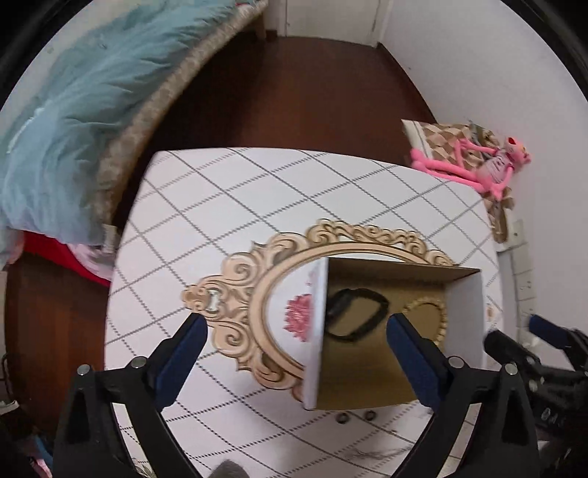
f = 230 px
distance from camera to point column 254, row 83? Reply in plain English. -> The distance from the camera to point column 254, row 83 comes out to 103.5cm.
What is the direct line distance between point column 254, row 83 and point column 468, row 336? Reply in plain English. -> The actual distance between point column 254, row 83 and point column 468, row 336 is close to 142.9cm.
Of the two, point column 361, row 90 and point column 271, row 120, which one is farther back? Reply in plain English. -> Of point column 361, row 90 and point column 271, row 120, the one with the larger depth is point column 361, row 90.
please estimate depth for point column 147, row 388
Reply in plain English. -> The estimated depth of point column 147, row 388 from the camera is 5.5cm.
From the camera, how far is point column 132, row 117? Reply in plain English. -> The image puts point column 132, row 117 at a depth of 31.8cm.
